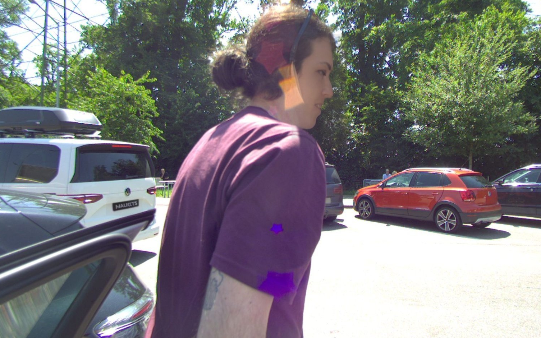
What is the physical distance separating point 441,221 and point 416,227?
569 mm

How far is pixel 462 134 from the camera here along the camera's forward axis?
16795mm

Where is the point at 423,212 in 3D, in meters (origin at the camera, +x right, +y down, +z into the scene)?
(4.13, 1.04, 8.63)

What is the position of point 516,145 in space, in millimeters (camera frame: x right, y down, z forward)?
(12879, -1110, 17062)

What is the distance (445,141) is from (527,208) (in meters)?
9.43

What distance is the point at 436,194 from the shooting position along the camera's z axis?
8378 millimetres

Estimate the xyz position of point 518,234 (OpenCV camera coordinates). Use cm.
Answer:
(584, 139, 768)

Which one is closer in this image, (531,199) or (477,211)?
(477,211)

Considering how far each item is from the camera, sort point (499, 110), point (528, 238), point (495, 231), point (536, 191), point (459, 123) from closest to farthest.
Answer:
point (528, 238) → point (495, 231) → point (536, 191) → point (499, 110) → point (459, 123)

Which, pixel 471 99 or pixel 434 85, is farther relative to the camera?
pixel 434 85

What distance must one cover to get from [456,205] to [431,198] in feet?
2.05

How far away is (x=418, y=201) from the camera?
8.77 metres

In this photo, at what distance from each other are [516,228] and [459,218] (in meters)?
1.90

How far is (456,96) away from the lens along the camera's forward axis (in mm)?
15527

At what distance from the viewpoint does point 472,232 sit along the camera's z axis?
7859 mm

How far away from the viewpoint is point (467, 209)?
7680 millimetres

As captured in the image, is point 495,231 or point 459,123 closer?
point 495,231

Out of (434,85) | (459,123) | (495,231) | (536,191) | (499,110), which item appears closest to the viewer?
(495,231)

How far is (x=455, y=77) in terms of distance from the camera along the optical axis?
17.7 m

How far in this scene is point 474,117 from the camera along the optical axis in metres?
15.9

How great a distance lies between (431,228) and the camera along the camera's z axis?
8357 mm

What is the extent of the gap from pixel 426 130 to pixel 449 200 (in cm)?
1040

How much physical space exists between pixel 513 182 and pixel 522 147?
1240 cm
